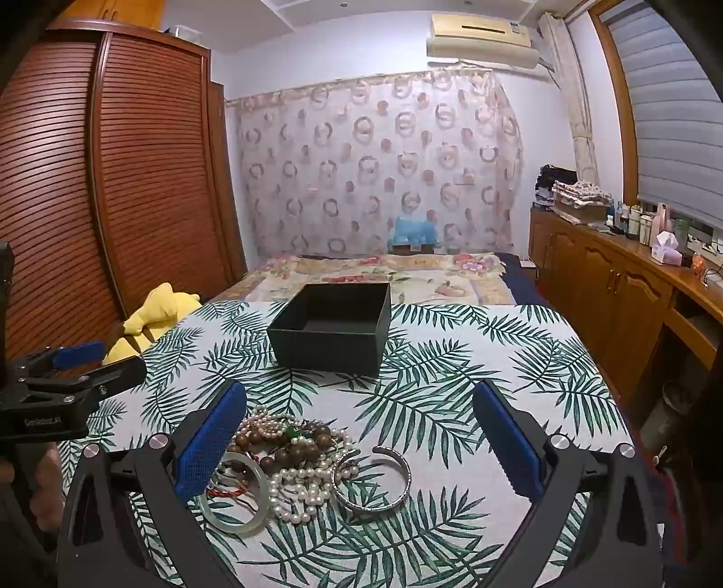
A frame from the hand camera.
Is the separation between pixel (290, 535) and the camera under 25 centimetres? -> Yes
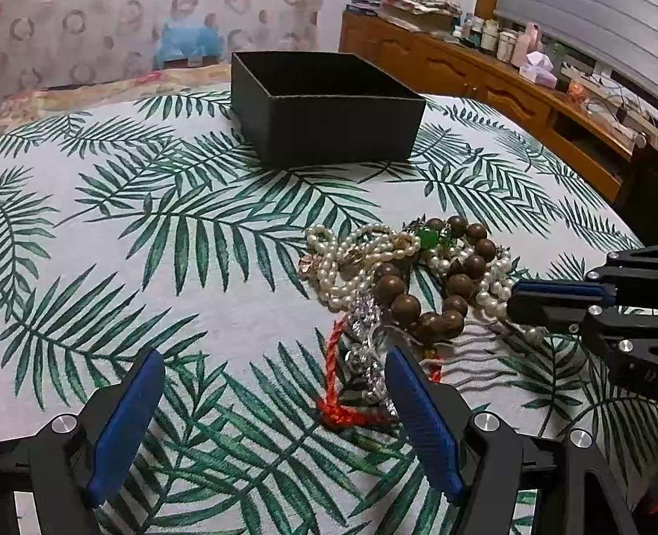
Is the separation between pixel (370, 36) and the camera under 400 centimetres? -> Yes
